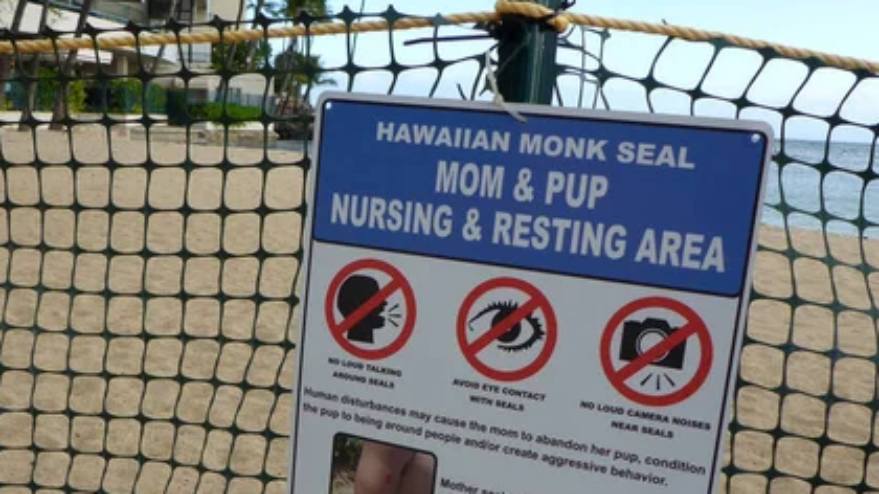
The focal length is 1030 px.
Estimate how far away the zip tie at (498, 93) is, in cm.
147.9
